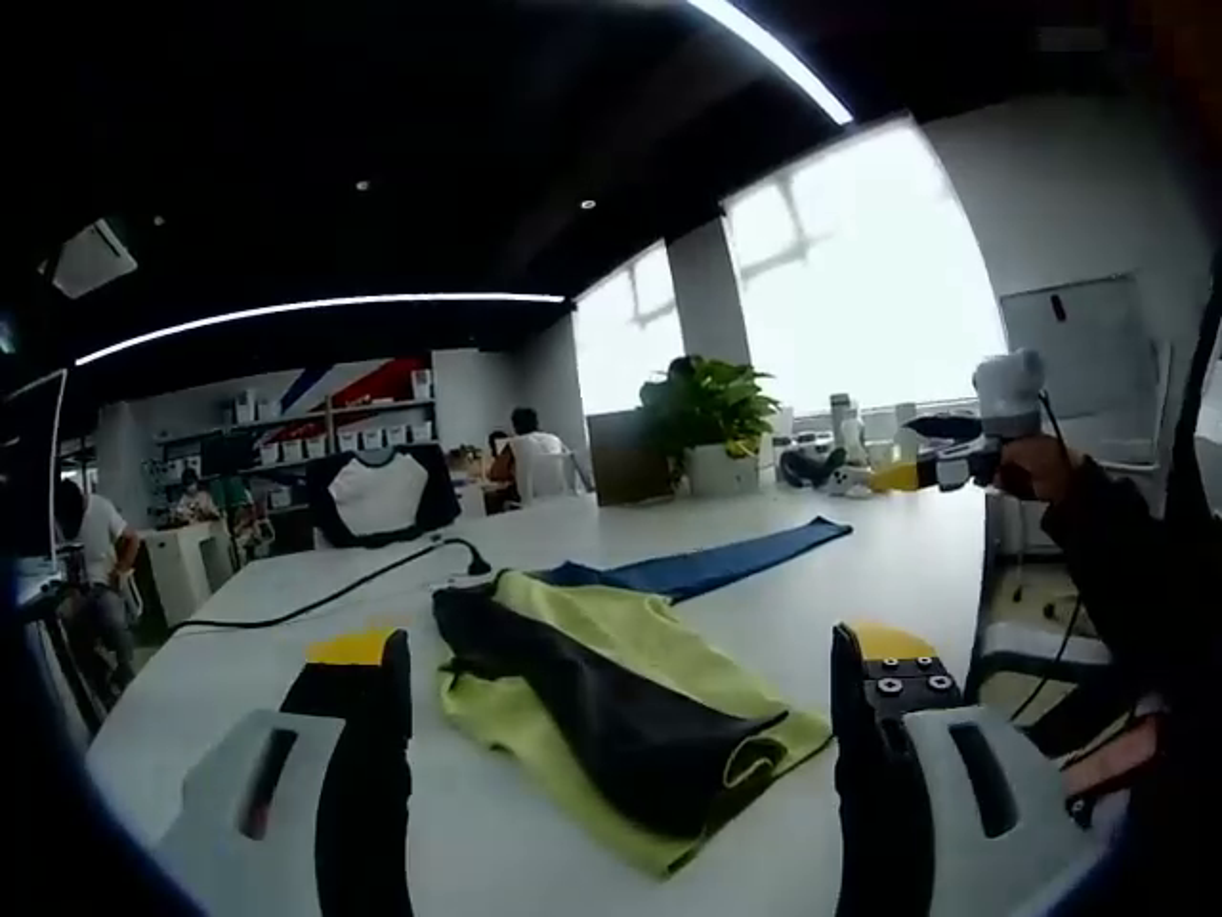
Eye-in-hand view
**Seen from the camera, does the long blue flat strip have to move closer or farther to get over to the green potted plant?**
farther

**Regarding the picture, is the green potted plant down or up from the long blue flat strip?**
up

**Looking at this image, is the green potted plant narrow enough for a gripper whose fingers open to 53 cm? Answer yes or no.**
Yes.

